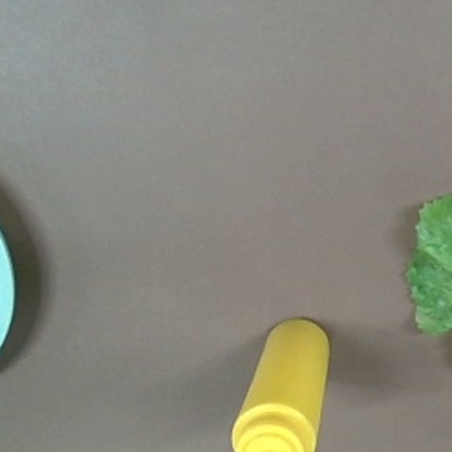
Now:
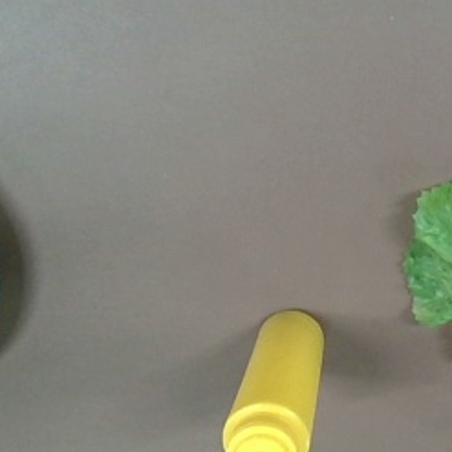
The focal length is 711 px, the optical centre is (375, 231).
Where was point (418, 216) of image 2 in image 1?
[420, 227]
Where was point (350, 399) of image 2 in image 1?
[355, 405]
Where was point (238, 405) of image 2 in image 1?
[248, 405]
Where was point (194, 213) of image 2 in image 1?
[206, 224]
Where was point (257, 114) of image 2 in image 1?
[266, 129]
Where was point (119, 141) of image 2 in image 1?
[135, 155]
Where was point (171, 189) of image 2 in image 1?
[183, 201]
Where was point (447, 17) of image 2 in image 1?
[448, 37]
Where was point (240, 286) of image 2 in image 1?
[249, 294]
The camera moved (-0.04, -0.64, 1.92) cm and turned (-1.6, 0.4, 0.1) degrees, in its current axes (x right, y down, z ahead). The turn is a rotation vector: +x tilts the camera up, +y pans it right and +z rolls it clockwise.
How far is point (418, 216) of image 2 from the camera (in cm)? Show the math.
Same point in image 1: (420, 227)
Lens distortion: small
Corrected for the turn = (420, 227) rotated by (1.6, -0.4, -0.1) degrees = (415, 207)
Shift in y = 207 - 216 = -9 px, too small to triangulate
Estimated depth ≈ 47.3 cm
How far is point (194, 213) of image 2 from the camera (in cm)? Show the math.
Same point in image 1: (206, 224)
Lens distortion: small
Corrected for the turn = (206, 224) rotated by (1.6, -0.4, -0.1) degrees = (201, 204)
Shift in y = 204 - 213 = -9 px, too small to triangulate
Estimated depth ≈ 48.6 cm
